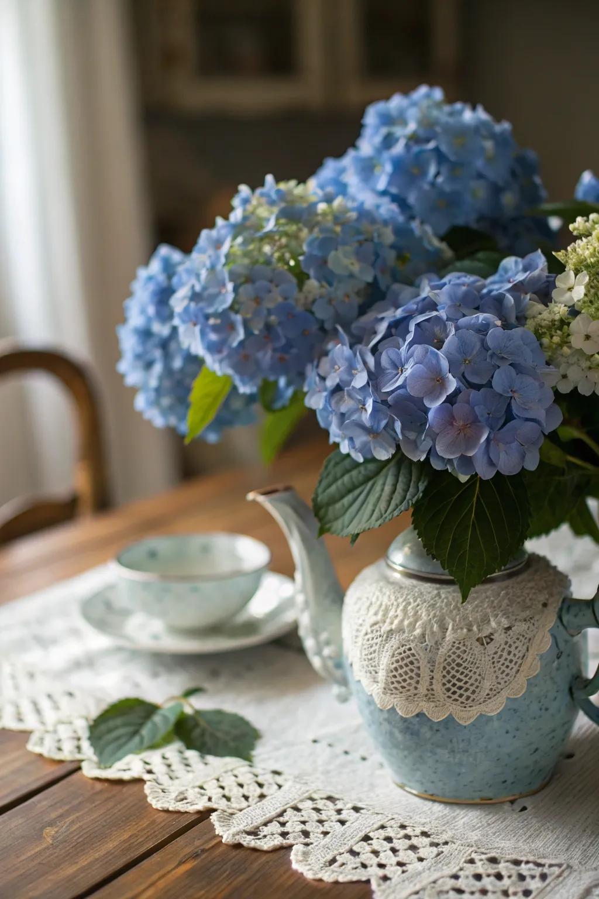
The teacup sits 101.0 centimetres from the camera.
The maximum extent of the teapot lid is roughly 7.8 centimetres.
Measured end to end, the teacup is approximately 10.6 centimetres.
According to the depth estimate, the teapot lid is 82.0 centimetres from the camera.
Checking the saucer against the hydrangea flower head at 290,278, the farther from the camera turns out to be the saucer.
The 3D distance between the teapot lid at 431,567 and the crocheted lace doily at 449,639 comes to 4.7 centimetres.
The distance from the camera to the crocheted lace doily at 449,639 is 79.3 centimetres.
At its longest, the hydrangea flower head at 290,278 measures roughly 15.9 centimetres.
